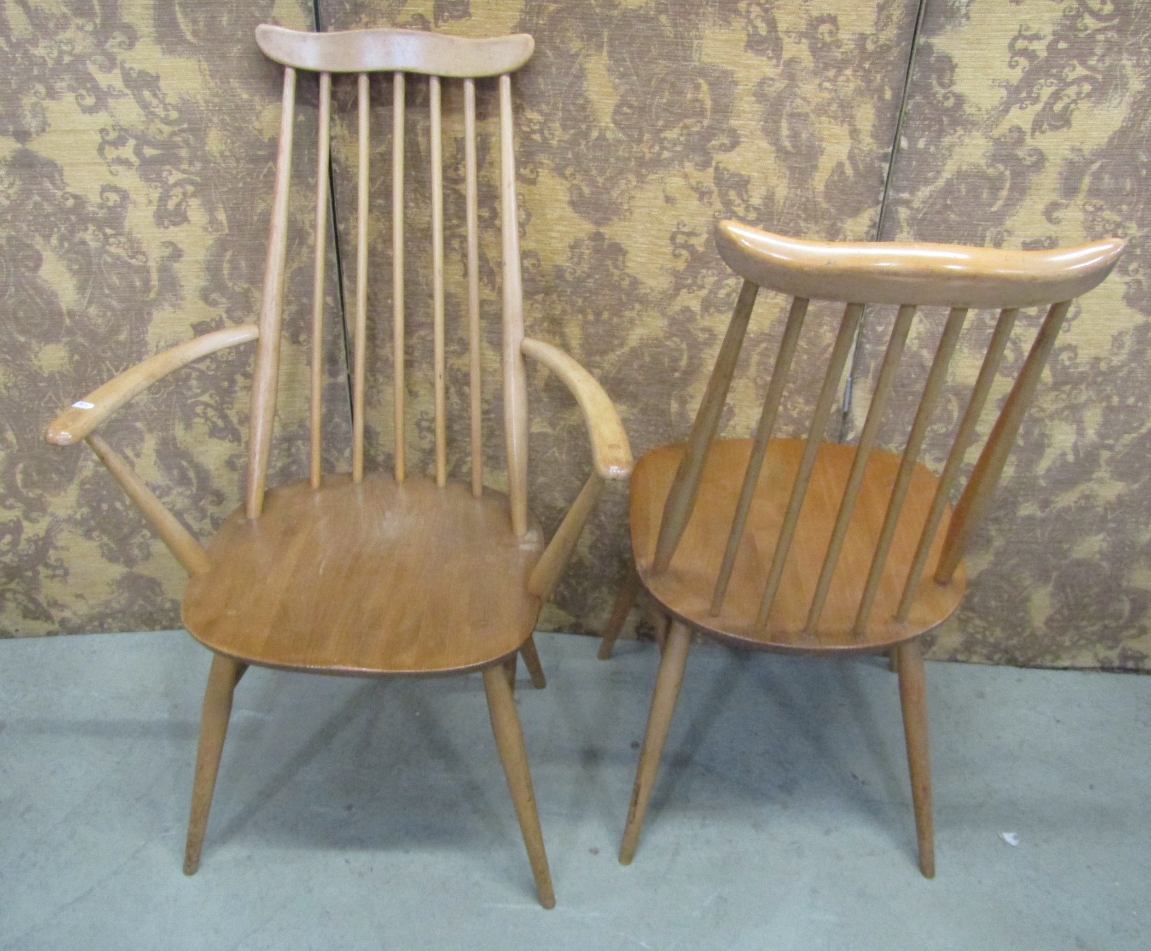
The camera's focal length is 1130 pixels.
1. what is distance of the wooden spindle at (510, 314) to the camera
The estimated depth of the wooden spindle at (510, 314) from the camera is 144.6 centimetres.
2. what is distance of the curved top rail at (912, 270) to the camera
The estimated depth of the curved top rail at (912, 270) from the camera is 101.1 centimetres.
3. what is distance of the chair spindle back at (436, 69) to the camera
The estimated depth of the chair spindle back at (436, 69) from the camera is 140.1 centimetres.
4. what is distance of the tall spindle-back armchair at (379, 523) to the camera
The estimated depth of the tall spindle-back armchair at (379, 523) from the camera is 145.4 centimetres.
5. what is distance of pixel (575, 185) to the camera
The estimated depth of pixel (575, 185) from the camera is 149.7 centimetres.
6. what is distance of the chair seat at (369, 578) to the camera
The estimated depth of the chair seat at (369, 578) from the camera is 135.5 centimetres.
